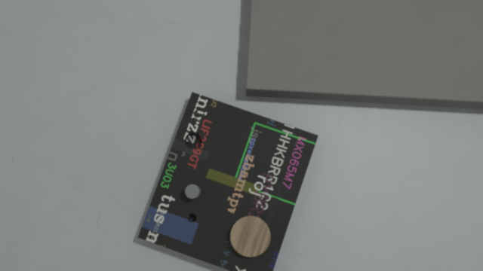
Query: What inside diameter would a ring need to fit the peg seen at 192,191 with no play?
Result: About 0.8 centimeters
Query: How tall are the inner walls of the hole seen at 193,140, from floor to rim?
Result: About 0.7 centimeters
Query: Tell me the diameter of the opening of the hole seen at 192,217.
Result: About 0.5 centimeters
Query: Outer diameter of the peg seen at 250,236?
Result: About 2.2 centimeters
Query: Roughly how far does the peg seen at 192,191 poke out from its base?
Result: About 1.0 centimeters
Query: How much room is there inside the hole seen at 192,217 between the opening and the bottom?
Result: About 0.7 centimeters
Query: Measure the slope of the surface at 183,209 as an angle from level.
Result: About 0 degrees
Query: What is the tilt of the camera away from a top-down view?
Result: About 7 degrees
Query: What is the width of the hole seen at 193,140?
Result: About 1.0 centimeters
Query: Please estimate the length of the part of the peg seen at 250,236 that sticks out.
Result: About 0.6 centimeters
